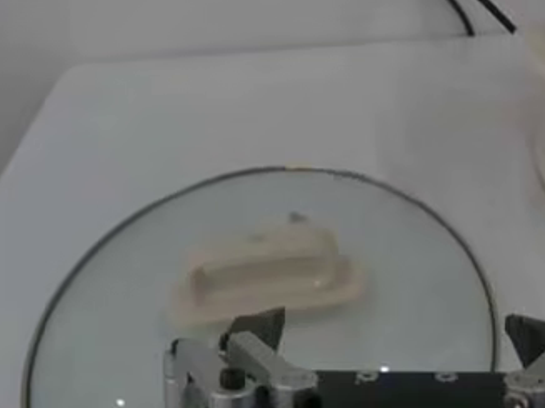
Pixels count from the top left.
Input: In this photo, does the surface at (x=492, y=387) lie less than 11 centimeters from the point the shot was taken from?
Output: no
Input: Which is farther out, the surface at (x=65, y=347) or the surface at (x=380, y=39)?
Output: surface at (x=380, y=39)
Input: Range to the surface at (x=225, y=19), in centimeters? Digits only.
Output: 60.6
Input: Say the depth of the surface at (x=397, y=277). Report lengths in centimeters. Digits only.
Output: 36.8
Input: What is the depth value of the surface at (x=307, y=42), in centimeters? Digits only.
Output: 62.4
Input: At what distance from the camera does the surface at (x=29, y=62) appear, in centimeters? Digits only.
Output: 63.7
